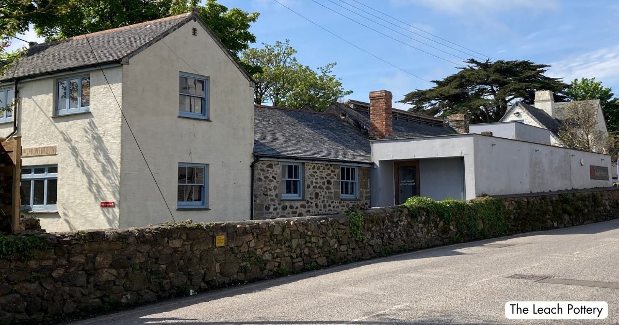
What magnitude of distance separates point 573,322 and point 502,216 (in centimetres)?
1439

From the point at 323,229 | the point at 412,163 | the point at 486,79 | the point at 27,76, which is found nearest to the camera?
the point at 323,229

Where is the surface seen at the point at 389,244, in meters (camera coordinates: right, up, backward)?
(2.28, -2.36, -16.33)

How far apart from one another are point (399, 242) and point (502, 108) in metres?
43.0

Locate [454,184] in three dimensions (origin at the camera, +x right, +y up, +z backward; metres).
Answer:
(6.13, -0.93, -24.14)

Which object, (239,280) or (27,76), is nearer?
(239,280)

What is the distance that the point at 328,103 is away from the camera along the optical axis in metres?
51.6

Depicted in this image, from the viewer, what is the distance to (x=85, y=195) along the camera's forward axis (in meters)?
16.9

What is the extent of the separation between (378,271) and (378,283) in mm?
1854

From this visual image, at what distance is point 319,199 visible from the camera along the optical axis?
22.7m

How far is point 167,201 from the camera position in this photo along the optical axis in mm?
17453

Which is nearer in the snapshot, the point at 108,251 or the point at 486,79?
the point at 108,251

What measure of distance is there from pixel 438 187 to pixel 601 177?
15.6 metres

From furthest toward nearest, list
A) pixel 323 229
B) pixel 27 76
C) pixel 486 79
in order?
pixel 486 79 → pixel 27 76 → pixel 323 229

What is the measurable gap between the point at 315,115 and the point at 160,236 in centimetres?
1867

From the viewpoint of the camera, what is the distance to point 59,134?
1764 centimetres

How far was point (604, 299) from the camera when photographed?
876cm

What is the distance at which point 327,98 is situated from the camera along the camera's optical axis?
53.2 meters

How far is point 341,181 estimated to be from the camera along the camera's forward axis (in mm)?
23984

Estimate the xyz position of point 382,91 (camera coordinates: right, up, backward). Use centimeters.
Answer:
(350, 340, -2731)

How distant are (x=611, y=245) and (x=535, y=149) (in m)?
11.6

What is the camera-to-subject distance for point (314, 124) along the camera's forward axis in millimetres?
27359
